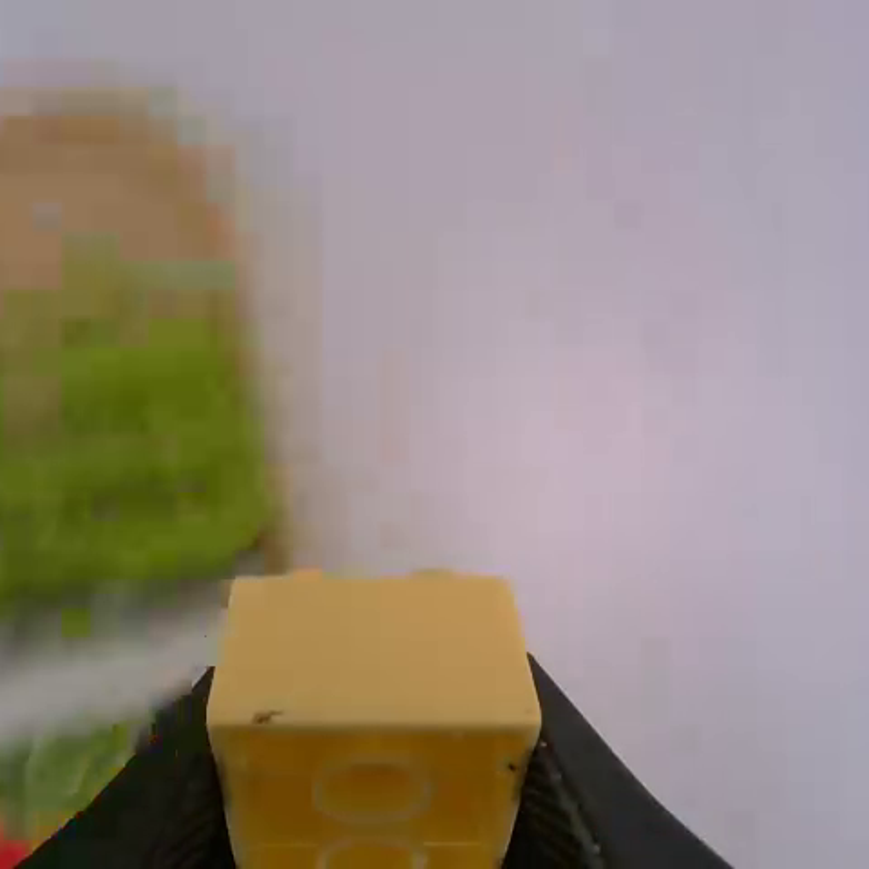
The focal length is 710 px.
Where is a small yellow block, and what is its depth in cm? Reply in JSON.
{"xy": [373, 714], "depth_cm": 6.5}
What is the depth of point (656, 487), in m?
0.177
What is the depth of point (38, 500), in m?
0.157
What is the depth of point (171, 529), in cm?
15.9
